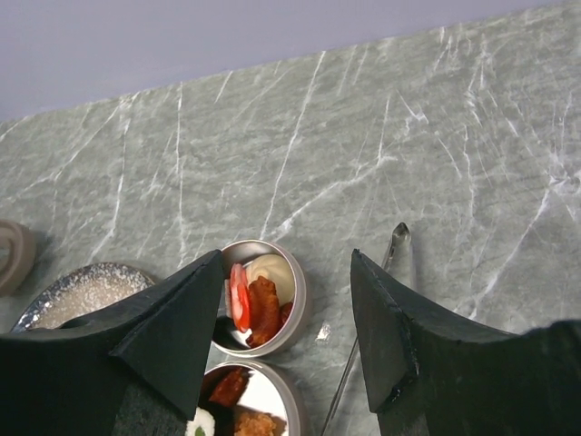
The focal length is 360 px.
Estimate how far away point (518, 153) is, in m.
0.375
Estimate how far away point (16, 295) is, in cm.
51.0
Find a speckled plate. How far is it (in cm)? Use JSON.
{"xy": [93, 286], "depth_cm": 46.1}
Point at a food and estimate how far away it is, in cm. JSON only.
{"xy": [255, 421], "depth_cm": 31.6}
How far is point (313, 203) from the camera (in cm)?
42.5
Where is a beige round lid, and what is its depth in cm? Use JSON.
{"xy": [16, 240], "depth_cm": 52.2}
